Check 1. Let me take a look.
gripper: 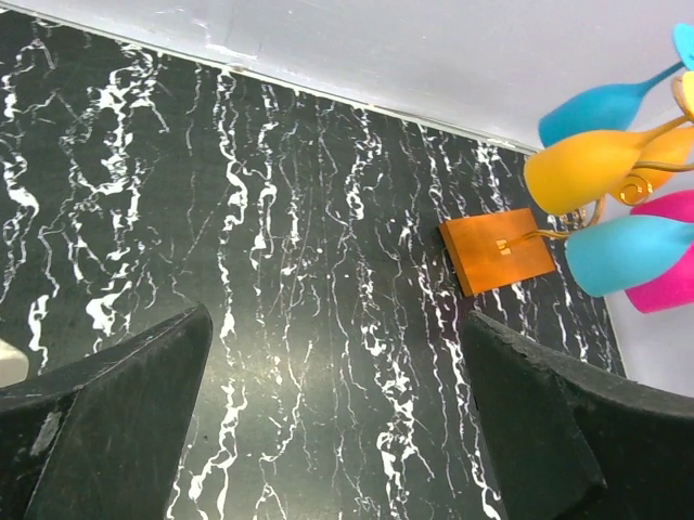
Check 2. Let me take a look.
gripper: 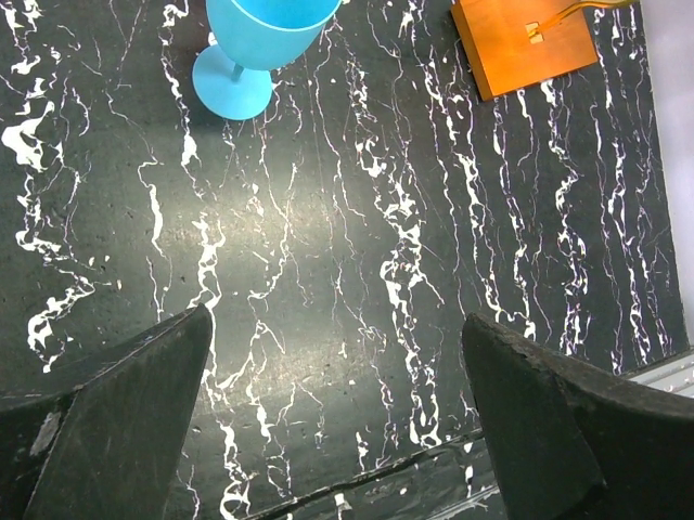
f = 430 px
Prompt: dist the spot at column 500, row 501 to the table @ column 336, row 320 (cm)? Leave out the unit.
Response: 30.9

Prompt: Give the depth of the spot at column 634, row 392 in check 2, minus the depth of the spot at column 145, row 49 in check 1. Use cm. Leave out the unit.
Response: -46.1

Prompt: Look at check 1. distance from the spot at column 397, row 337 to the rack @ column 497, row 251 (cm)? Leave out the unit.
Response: 24.2

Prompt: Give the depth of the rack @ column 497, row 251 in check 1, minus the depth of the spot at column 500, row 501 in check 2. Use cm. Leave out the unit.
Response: 17.7

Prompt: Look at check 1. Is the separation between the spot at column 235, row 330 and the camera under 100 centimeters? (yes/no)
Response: Yes.

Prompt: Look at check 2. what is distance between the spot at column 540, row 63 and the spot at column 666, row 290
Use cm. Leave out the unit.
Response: 41.1

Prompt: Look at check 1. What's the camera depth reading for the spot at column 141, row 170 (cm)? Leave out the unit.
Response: 48.4

